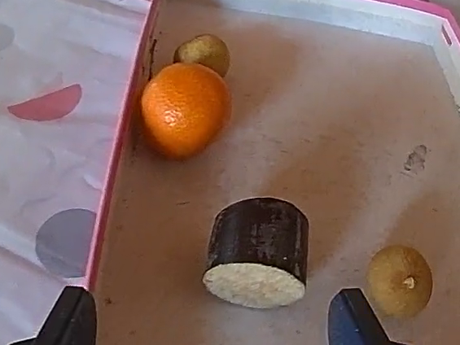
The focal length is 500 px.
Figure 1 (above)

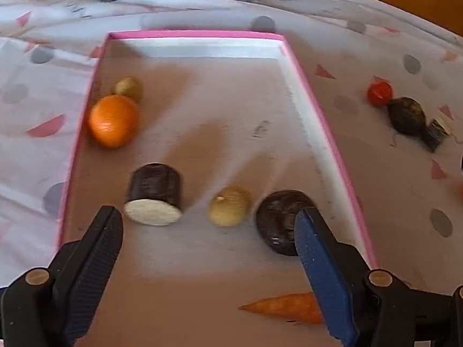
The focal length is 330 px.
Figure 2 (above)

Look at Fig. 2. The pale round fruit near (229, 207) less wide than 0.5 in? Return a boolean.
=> false
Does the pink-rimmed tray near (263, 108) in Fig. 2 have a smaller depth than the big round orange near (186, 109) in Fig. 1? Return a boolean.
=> false
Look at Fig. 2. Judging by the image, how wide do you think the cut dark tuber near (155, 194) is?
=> 1.3 in
